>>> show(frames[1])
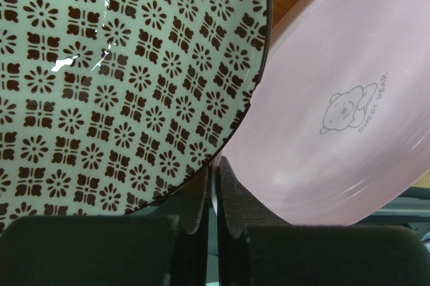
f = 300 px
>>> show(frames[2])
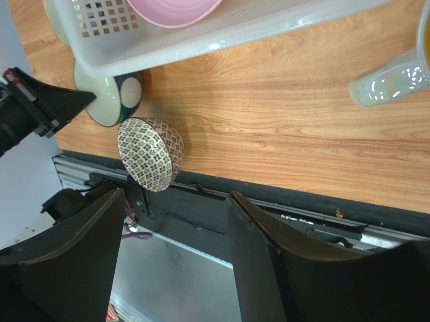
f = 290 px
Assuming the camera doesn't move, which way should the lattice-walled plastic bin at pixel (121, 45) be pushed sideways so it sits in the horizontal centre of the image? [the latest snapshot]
right

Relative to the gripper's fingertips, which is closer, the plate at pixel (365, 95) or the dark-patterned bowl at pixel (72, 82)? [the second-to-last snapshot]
the dark-patterned bowl

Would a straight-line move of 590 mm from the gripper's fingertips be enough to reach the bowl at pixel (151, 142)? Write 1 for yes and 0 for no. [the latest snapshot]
1

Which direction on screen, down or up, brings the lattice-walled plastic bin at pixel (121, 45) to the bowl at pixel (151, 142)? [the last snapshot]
down

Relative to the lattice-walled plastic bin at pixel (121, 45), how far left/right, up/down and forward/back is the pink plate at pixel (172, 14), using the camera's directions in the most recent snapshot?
66 mm right, 24 mm up and 32 mm back

